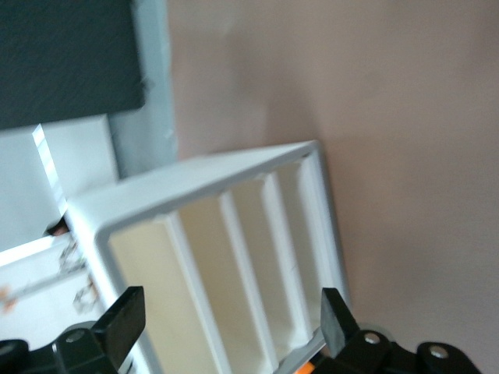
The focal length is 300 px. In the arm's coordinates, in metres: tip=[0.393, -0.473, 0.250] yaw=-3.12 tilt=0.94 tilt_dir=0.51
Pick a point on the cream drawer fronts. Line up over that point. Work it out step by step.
Cream drawer fronts: pixel (234, 265)
Spot straight below the gripper: (432, 174)
Error right in the picture ≈ -0.125 m
Error up in the picture ≈ -0.107 m
Picture right, in the arm's axes = (cos(yaw), sin(yaw)) = (cos(-3.12), sin(-3.12)) = (-1.000, -0.022)
Picture up, in the arm's axes = (-sin(yaw), cos(yaw)) = (0.022, -1.000)
Move = error right × picture right + error up × picture up = -0.125 × (-1.000, -0.022) + (-0.107) × (0.022, -1.000) = (0.123, 0.110) m
New position = tip + move = (0.393, -0.473) + (0.123, 0.110) = (0.516, -0.363) m
Distance to move = √(0.123² + 0.110²) = 0.165 m
Already lined up (within 0.02 m)? 0.165 ≥ 0.02, so no
